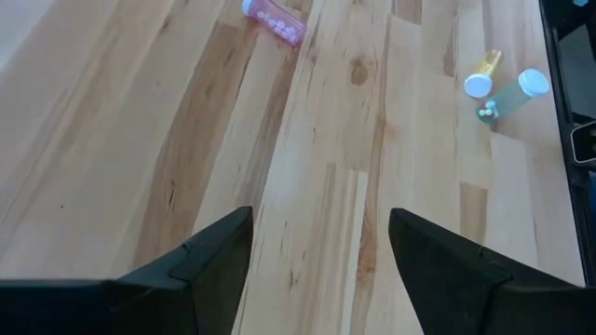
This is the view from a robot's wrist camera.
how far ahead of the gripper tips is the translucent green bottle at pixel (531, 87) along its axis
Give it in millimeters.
It's 191 mm.
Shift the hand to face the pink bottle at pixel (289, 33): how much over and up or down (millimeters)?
22 mm to the left and 81 mm up, roughly.
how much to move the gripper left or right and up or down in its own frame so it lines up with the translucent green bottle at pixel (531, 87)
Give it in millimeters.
Aligning the claw with the translucent green bottle at pixel (531, 87) in gripper coordinates takes 204 mm to the right and 33 mm up.
